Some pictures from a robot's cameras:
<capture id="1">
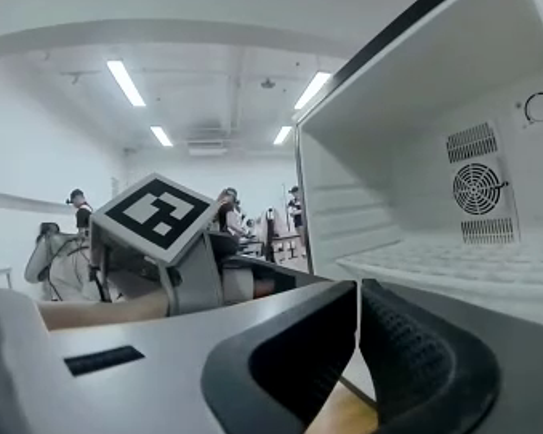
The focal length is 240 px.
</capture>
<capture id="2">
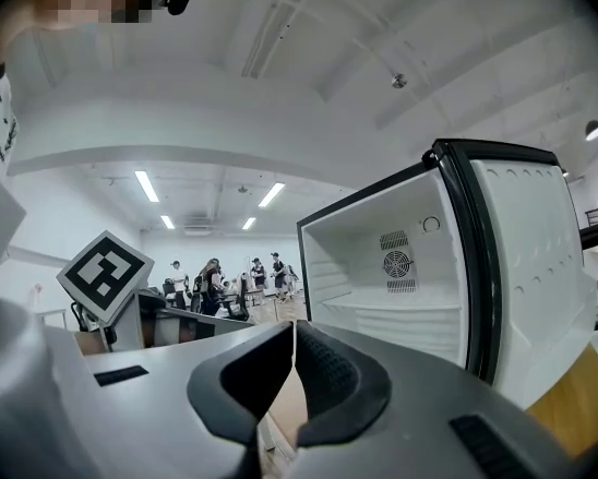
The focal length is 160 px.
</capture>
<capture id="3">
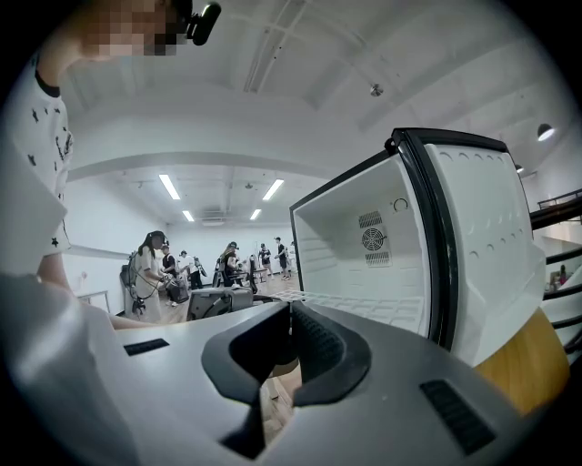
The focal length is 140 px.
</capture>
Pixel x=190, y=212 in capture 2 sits 416.5 cm from the camera.
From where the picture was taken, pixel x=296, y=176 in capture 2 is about 180.3 cm away.
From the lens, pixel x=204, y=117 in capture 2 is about 120.3 cm away.
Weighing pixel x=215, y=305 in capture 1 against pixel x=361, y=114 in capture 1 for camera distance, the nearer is pixel x=215, y=305 in capture 1.
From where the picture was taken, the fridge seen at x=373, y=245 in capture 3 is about 44.8 cm away.
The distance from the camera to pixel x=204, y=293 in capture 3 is 17.7 cm.
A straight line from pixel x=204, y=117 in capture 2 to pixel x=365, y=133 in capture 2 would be 250.5 cm long.
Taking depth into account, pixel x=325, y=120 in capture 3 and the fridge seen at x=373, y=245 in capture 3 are 267.9 cm apart.
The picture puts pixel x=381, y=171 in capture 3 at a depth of 26.0 cm.
